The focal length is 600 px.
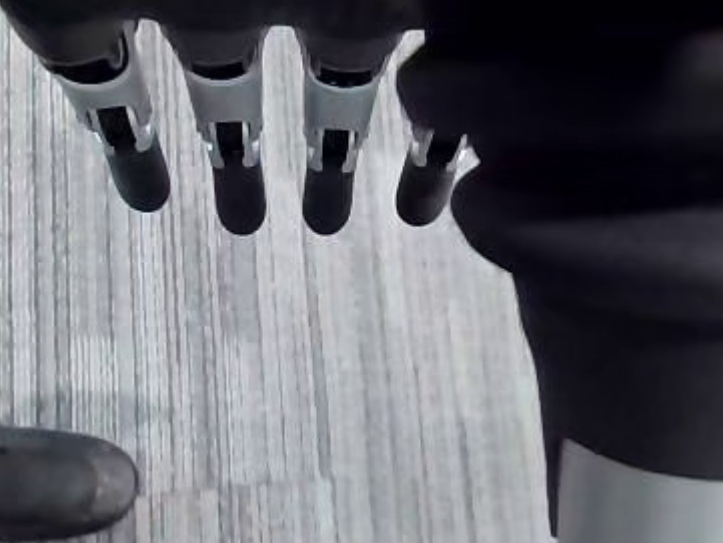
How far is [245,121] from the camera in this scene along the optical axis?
13.3 cm

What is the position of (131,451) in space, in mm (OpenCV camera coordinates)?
(-153, 120, 395)

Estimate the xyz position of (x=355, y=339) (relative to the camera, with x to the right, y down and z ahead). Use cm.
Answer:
(-0.5, 5.6, 49.3)

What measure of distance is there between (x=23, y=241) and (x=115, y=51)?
348mm

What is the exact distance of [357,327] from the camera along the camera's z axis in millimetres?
496

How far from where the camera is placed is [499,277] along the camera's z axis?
0.583 m

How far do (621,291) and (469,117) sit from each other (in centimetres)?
2.3

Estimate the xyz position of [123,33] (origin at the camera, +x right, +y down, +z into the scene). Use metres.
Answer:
(-0.033, -0.033, 0.085)

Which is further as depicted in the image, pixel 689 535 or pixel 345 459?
pixel 345 459

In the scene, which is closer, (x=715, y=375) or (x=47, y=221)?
(x=715, y=375)

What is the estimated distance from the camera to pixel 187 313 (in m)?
0.435

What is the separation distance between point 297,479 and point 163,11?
1.371 ft

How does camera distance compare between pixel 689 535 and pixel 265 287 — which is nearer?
pixel 689 535

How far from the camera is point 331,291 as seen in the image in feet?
1.618

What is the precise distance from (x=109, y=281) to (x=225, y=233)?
0.092 m

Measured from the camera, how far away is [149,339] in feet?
1.373

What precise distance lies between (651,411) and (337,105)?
0.079 meters

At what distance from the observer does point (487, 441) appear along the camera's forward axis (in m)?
0.530

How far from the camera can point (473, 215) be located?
7.1 cm

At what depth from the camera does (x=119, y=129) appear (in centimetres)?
13.3

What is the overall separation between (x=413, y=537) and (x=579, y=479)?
0.438 meters

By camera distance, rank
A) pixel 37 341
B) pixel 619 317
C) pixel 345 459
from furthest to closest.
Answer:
pixel 345 459, pixel 37 341, pixel 619 317

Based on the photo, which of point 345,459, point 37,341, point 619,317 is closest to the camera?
point 619,317
